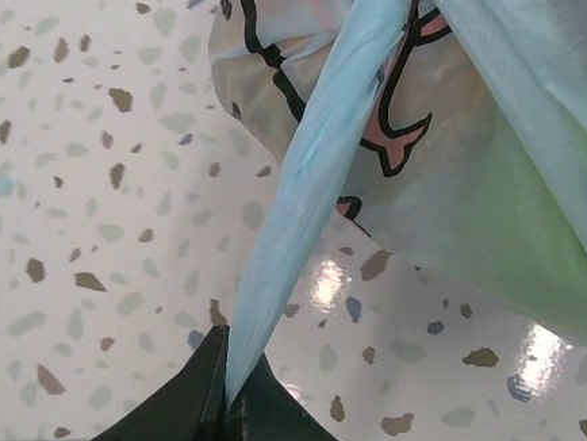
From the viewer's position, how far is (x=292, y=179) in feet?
0.361

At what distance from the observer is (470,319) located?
12.41 inches

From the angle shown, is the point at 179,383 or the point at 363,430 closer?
the point at 179,383

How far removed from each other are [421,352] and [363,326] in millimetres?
37

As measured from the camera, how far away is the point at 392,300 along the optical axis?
1.066 feet

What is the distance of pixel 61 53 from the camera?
40.7cm

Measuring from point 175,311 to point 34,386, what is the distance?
4.56 inches

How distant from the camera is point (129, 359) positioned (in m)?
0.344

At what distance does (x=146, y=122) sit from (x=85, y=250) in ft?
0.335

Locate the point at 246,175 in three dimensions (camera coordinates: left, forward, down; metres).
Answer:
(0.032, 0.359, -0.030)

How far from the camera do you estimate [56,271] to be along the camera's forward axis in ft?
1.205

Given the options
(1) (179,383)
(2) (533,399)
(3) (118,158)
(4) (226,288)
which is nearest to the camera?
(1) (179,383)

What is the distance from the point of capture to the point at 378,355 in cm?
31.9

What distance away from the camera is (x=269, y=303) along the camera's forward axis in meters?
0.106

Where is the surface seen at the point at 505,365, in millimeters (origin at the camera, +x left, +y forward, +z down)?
(-122, 306, 84)

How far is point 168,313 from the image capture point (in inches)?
13.65

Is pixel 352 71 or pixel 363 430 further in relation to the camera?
pixel 363 430

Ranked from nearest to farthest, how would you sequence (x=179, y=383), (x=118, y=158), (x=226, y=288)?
(x=179, y=383), (x=226, y=288), (x=118, y=158)

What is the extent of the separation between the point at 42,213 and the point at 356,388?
256 millimetres

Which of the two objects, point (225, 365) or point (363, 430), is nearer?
point (225, 365)

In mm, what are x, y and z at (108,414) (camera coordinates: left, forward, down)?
(124, 338, 130)

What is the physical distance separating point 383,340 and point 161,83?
23.8 cm

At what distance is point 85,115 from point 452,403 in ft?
1.054
